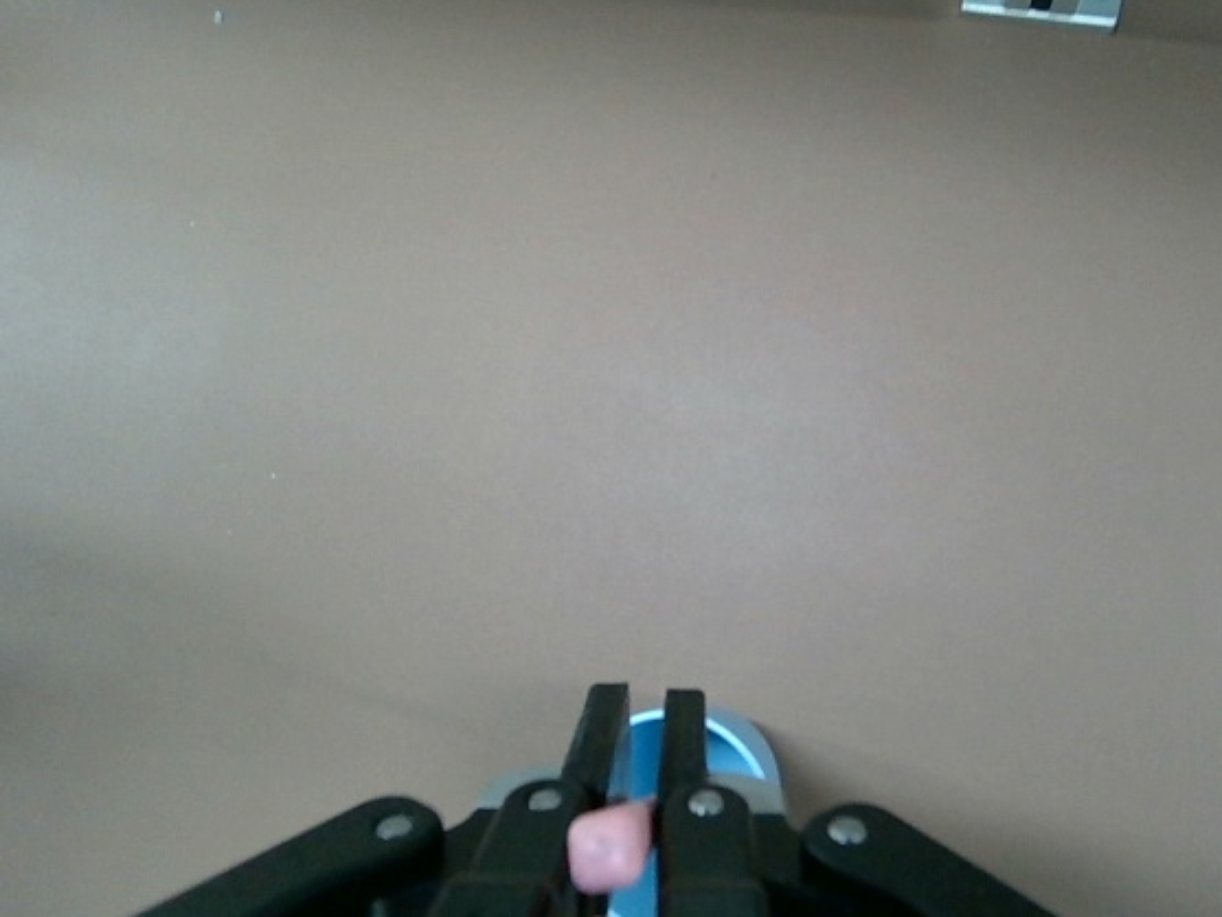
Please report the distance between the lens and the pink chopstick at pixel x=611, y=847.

~10.9 cm.

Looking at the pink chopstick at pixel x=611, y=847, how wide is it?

~1.1 cm.

